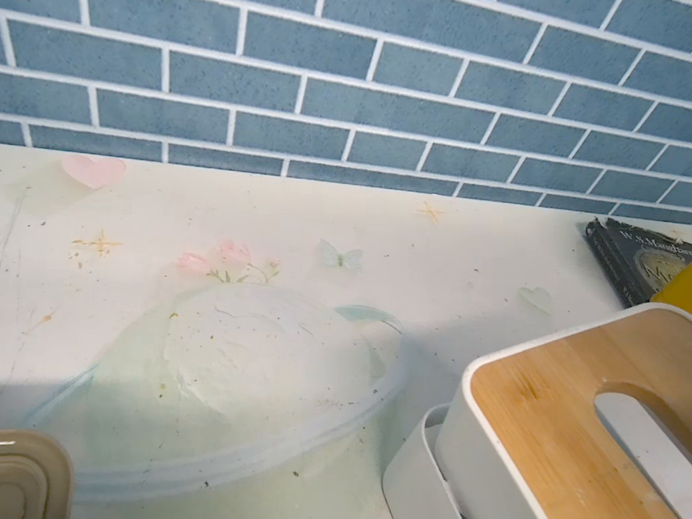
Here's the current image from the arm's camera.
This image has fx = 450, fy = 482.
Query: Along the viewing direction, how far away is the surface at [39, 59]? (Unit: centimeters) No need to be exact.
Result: Its depth is about 37 cm.
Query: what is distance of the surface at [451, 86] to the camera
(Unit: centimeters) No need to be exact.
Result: The camera is 48 cm from the surface at [451, 86].
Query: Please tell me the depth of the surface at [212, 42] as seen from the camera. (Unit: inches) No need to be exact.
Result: Somewhere near 16 in.
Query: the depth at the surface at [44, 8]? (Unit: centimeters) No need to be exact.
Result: Close to 35 cm.
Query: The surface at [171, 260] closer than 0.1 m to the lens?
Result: no
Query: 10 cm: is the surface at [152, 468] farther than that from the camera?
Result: yes
